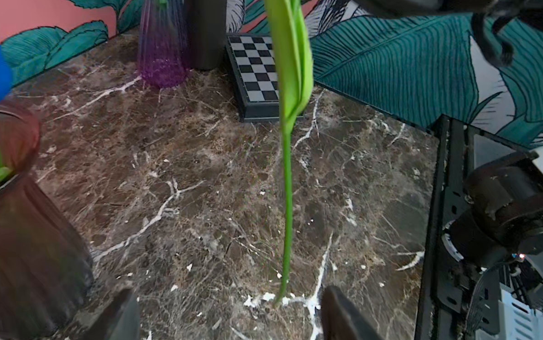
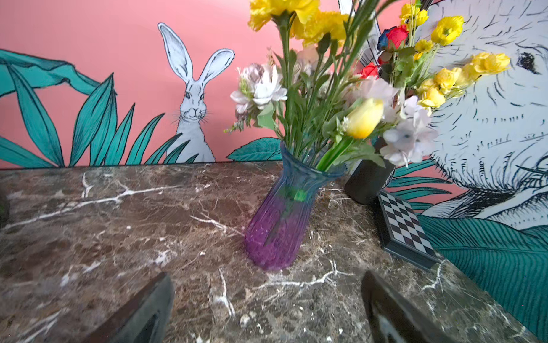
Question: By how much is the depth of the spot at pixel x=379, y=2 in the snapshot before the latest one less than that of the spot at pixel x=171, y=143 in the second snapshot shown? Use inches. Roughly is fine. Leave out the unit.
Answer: 14

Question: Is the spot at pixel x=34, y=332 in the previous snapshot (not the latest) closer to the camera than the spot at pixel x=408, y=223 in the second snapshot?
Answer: Yes

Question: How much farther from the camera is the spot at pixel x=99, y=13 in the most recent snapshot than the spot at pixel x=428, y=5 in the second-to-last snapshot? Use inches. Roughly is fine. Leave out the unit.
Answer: 7

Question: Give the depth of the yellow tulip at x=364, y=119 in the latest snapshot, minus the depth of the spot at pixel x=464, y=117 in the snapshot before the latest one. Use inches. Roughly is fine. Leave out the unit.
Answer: -18

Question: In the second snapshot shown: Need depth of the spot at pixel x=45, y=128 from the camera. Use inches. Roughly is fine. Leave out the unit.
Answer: 14

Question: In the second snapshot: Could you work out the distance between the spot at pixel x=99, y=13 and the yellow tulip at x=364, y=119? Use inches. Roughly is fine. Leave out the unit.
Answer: 18

